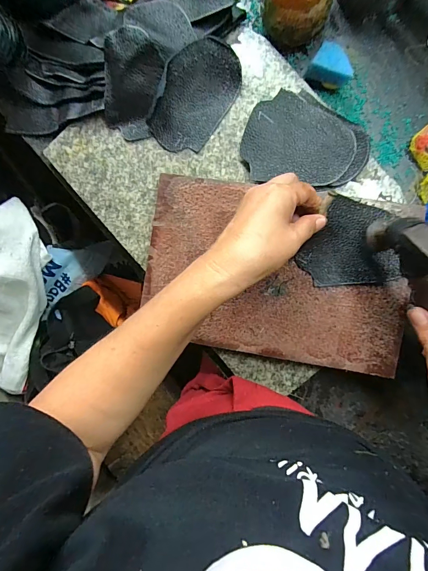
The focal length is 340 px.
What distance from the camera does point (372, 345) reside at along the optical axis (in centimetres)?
36.0

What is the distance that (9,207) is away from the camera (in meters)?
0.559

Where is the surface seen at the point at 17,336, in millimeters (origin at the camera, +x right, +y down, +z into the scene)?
(-368, 97, 647)

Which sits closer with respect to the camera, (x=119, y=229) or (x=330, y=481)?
(x=330, y=481)

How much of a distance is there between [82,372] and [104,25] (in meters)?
0.402

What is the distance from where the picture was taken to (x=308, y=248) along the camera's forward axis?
1.170 feet

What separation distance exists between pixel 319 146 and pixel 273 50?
12.0cm

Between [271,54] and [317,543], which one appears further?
[271,54]

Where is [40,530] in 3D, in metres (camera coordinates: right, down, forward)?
(-0.083, 0.117, 0.165)

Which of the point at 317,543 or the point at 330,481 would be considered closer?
the point at 317,543

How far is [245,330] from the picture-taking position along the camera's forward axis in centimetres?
37.6

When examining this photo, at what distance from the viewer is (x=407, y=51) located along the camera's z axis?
37.9 centimetres

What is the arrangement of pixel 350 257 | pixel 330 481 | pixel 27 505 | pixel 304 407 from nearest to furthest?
pixel 27 505
pixel 330 481
pixel 350 257
pixel 304 407

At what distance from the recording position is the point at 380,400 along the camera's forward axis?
399 millimetres

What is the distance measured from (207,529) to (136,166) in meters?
0.358

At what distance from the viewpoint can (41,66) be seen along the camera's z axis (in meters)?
0.411

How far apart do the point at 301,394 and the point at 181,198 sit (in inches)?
10.52

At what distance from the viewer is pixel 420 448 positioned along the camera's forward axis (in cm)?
39.4

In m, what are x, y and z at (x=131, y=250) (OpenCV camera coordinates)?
(-0.097, -0.042, 0.408)

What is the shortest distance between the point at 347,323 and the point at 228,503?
23.4 centimetres

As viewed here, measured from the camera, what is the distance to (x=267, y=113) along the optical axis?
36.8 cm

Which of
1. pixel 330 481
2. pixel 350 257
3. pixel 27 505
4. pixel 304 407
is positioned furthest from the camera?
pixel 304 407

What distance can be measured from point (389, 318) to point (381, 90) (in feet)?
0.829
